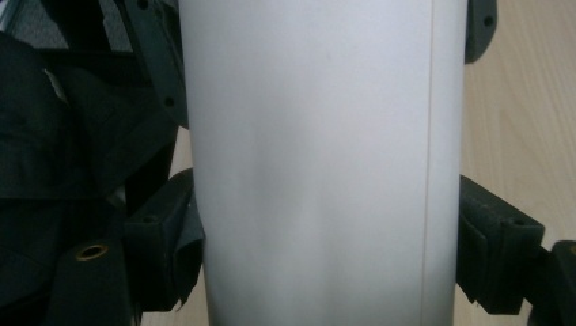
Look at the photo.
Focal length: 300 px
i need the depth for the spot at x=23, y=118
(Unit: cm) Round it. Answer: 22 cm.
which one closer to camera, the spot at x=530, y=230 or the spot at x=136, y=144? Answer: The spot at x=530, y=230 is the nearer one.
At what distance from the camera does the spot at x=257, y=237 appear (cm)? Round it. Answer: Roughly 6 cm.
